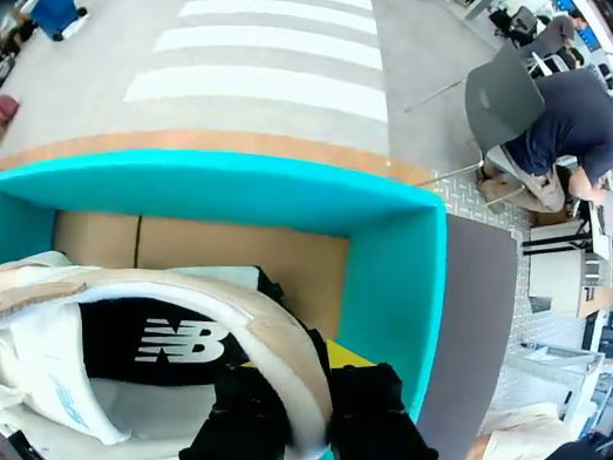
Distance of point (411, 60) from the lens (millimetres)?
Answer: 1356mm
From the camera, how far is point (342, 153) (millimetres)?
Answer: 1110mm
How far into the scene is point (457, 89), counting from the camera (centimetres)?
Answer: 140.8cm
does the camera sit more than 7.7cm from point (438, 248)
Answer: Yes
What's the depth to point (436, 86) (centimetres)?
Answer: 135.6cm
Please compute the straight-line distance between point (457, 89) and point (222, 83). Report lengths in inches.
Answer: 64.8in
